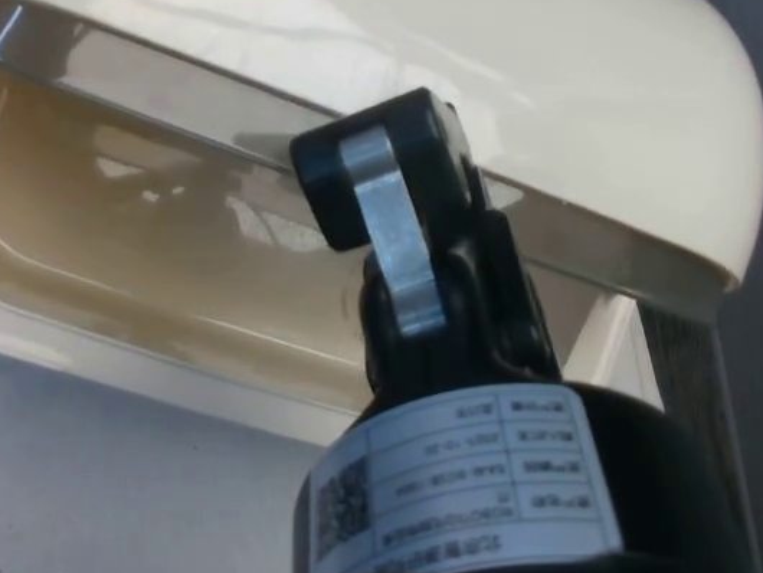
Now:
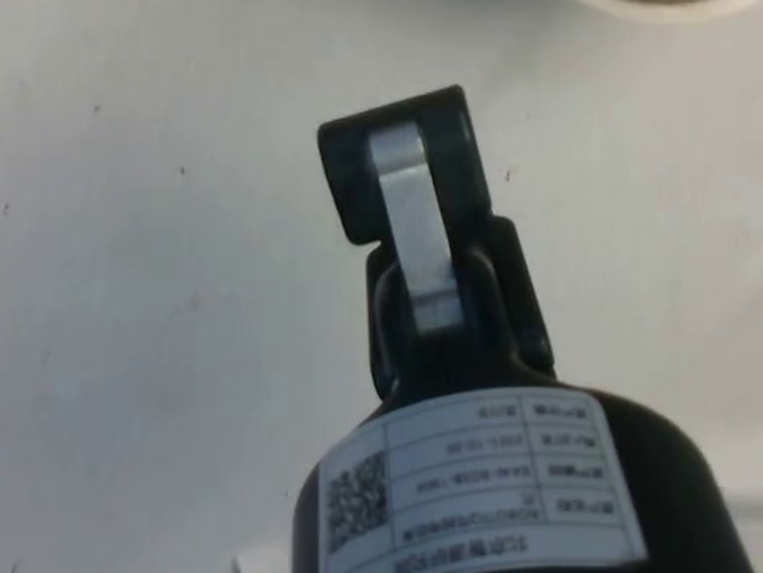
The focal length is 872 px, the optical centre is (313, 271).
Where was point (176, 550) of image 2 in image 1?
out of view
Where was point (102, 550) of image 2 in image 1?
out of view
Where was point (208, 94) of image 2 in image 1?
[103, 549]
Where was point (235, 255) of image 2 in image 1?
out of view
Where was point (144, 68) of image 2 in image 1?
[43, 533]
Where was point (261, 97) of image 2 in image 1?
[153, 546]
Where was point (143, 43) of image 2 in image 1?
[42, 512]
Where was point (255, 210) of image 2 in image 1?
out of view
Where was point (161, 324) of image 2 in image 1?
out of view
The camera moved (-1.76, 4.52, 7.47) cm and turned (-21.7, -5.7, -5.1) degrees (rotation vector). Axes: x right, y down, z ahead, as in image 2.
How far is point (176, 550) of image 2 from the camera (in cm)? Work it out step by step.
Match in image 1: out of view, so can't triangulate
Depth ≈ 62.7 cm
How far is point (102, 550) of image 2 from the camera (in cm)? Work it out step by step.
Match in image 1: out of view, so can't triangulate
Depth ≈ 62.0 cm
